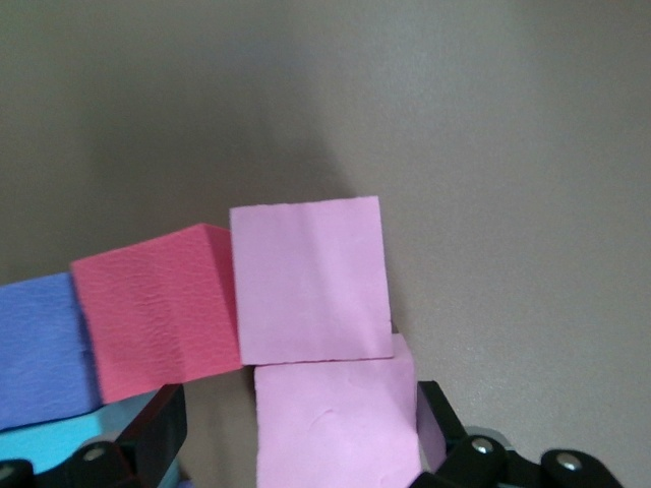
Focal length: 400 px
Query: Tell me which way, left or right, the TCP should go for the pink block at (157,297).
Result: left
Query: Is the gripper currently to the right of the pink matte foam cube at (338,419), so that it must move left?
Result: nope
